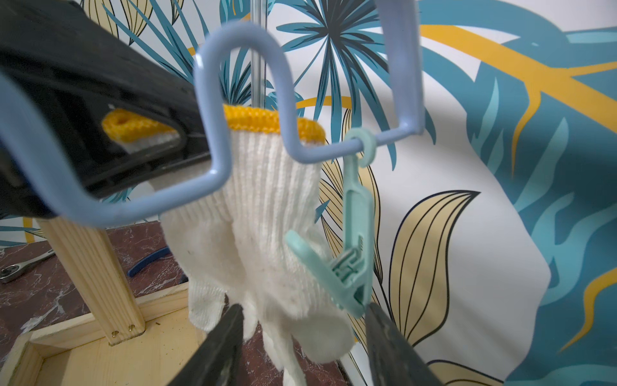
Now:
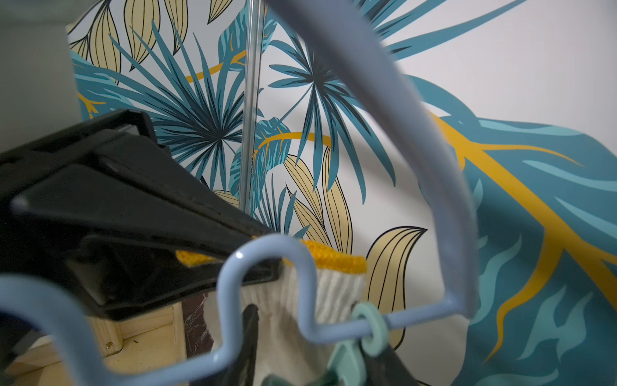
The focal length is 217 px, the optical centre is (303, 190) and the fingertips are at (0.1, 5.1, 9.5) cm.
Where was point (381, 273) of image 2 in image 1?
[418, 244]
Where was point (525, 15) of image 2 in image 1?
out of view
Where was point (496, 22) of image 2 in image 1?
out of view
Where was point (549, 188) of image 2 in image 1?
out of view
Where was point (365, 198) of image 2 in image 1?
[396, 163]
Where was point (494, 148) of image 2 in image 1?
[590, 71]
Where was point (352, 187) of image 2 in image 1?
[379, 152]
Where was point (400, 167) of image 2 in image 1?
[442, 117]
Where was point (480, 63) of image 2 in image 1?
out of view
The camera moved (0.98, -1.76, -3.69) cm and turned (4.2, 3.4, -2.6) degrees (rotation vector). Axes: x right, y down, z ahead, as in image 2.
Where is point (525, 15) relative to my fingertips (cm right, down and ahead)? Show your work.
In image 1: out of view, so can't triangulate
Estimated depth ≈ 17.1 cm
Right of the camera ≈ 17.6 cm
Down from the camera ≈ -12.8 cm
Offset = (right, down, depth) − fingertips = (17.6, -12.8, 17.1) − (0.1, 5.1, 9.5) = (17.5, -17.9, 7.6) cm
Between the fingers? no
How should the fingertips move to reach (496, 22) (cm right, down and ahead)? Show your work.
In image 1: out of view, so can't triangulate
Estimated depth ≈ 18.5 cm
Right of the camera ≈ 16.6 cm
Down from the camera ≈ -13.3 cm
Offset = (right, down, depth) − fingertips = (16.6, -13.3, 18.5) − (0.1, 5.1, 9.5) = (16.5, -18.4, 9.0) cm
Between the fingers? no
